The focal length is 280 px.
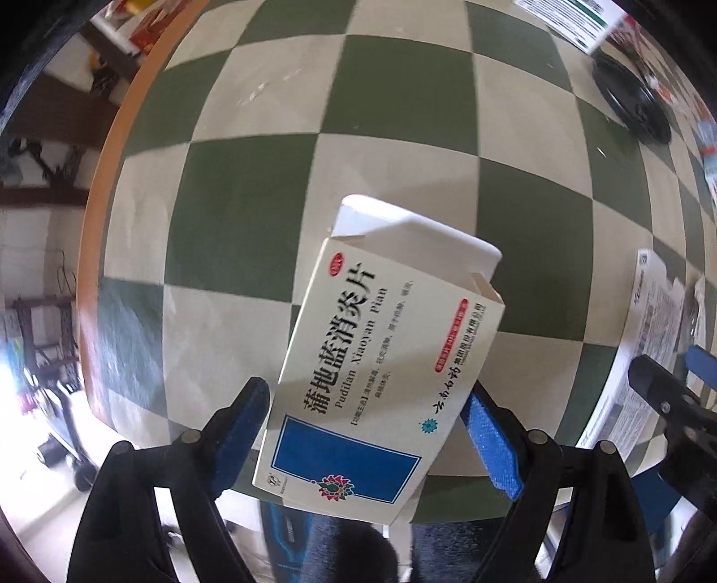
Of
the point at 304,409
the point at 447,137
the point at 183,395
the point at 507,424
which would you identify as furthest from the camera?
the point at 183,395

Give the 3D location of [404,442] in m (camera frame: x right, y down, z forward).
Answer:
(0.017, 0.052, 0.094)

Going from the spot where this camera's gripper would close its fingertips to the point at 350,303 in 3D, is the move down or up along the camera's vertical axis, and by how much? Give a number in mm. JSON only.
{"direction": "up", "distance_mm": 35}

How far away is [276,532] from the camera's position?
795 mm

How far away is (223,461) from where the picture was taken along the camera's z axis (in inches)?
2.71

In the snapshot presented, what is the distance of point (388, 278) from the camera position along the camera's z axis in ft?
0.293

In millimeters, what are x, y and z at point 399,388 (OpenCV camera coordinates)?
(14, 29, 92)

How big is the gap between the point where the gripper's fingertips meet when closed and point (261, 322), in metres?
0.066

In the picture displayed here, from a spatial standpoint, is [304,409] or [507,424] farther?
[304,409]

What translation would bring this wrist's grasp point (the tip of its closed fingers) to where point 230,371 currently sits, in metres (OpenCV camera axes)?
(-0.082, 0.007, 0.027)

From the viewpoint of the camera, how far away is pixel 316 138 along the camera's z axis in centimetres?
14.1

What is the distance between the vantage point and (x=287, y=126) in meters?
0.141

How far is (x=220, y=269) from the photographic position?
0.496 ft

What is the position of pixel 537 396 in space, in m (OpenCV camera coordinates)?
(0.121, 0.062, 0.151)

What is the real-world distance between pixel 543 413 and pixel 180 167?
0.310 meters

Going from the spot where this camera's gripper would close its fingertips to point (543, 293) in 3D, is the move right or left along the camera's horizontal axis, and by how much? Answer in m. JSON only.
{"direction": "right", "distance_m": 0.115}

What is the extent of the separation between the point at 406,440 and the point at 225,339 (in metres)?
0.122

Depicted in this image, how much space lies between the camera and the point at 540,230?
14.0 cm

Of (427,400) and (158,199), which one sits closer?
(427,400)

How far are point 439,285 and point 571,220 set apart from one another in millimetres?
135

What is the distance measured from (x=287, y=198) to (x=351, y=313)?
0.092m

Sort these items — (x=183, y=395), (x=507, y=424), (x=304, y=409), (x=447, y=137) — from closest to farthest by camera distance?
(x=507, y=424)
(x=304, y=409)
(x=447, y=137)
(x=183, y=395)

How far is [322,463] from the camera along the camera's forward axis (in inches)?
3.74

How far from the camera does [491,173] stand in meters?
0.139

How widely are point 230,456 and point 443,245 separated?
0.137 m

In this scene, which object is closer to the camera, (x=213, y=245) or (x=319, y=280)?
(x=319, y=280)

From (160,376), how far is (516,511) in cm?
22.1
